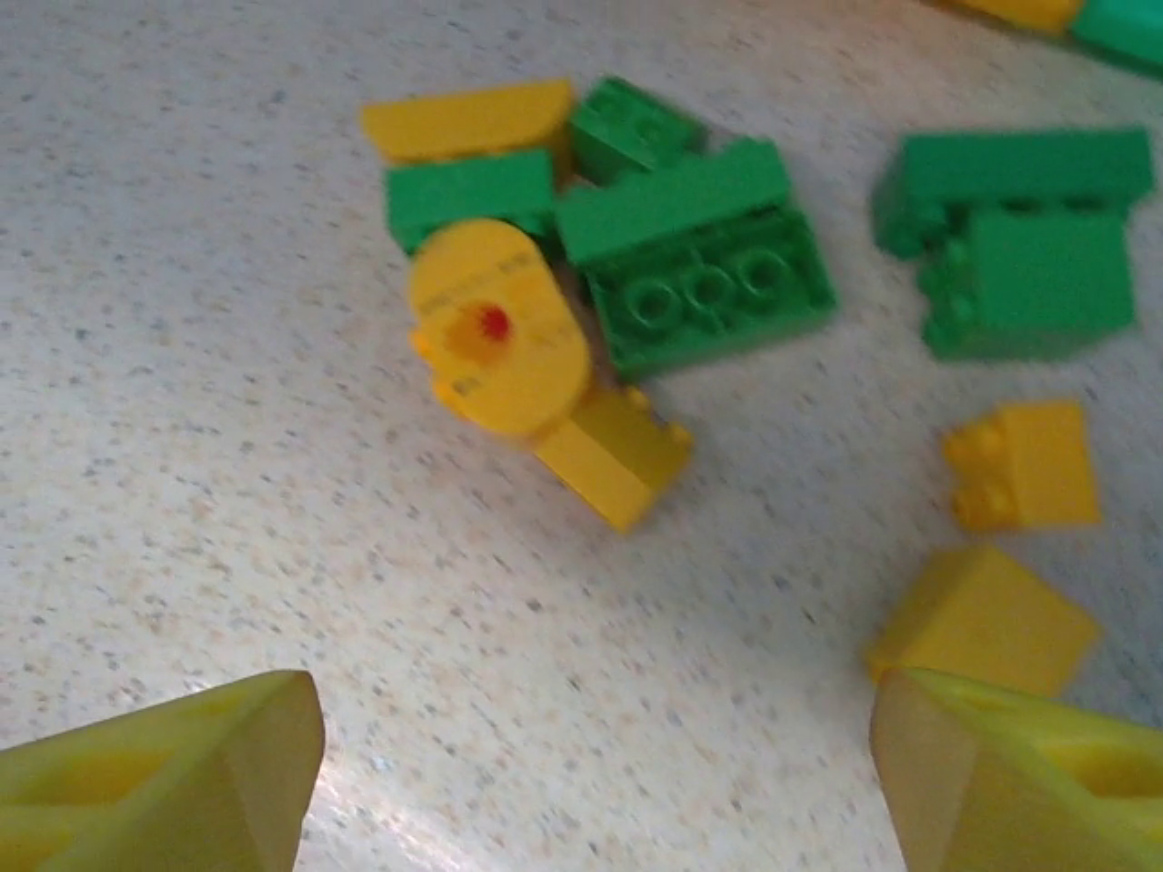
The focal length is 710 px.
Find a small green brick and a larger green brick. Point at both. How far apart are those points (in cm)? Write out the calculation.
Small green brick: at (624, 131), depth ≈ 20.2 cm
Larger green brick: at (1031, 286), depth ≈ 18.1 cm
Difference across the image ≈ 11.4 cm
Depth difference = 20.2 - 18.1 = 2.1 cm
Total distance = √(difference across the image² + depth difference²) = √(11.4² + 2.1²) = 11.6 cm
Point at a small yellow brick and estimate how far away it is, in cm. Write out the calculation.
Pixel: (1020, 462)
Edges: (1012, 406), (1028, 527)
Size in the image = √((1028 - 1012)² + (527 - 406)²) = 122 px
Physical size ≈ 3.0 cm
Depth = focal length × physical size / size in the image = 710 × 3.0 / 122 = 17.5 cm
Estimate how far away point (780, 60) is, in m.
0.234
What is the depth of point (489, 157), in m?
0.201
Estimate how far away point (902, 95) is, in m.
0.228
